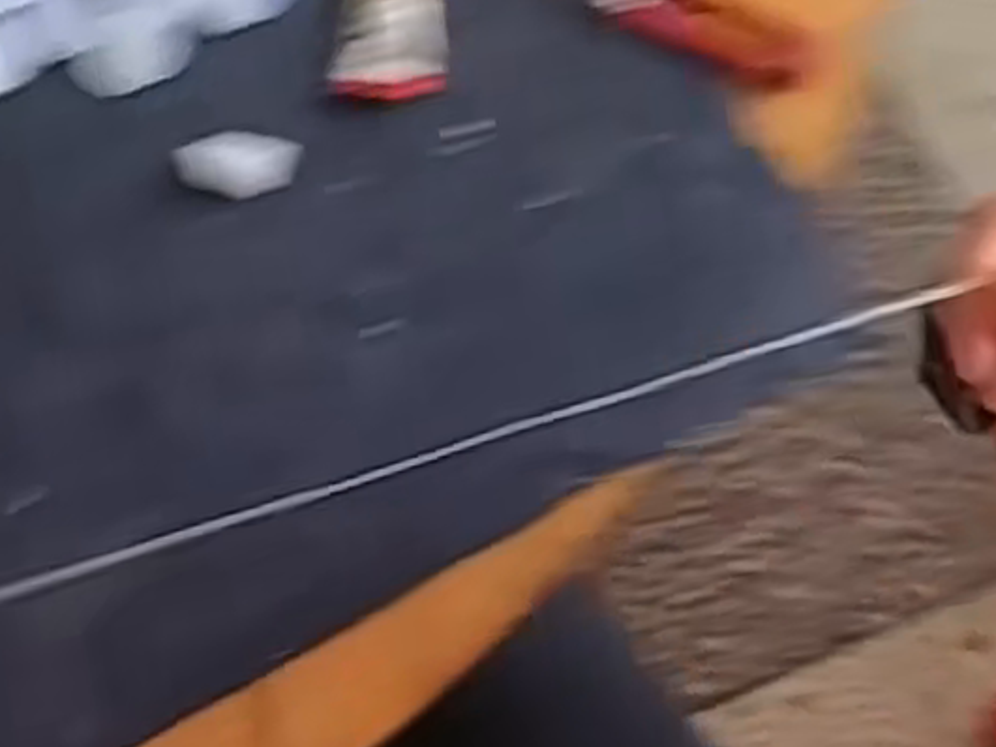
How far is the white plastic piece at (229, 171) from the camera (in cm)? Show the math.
Edge pixels: (171, 163), (301, 163)
Actual size ≈ 3.9 cm
Size in the image = 301 - 171 = 130 px
Focal length ≈ 1430 px
Distance from the camera = focal length * actual size / size in the image = 1430 * 3.9 / 130 = 42.9 cm
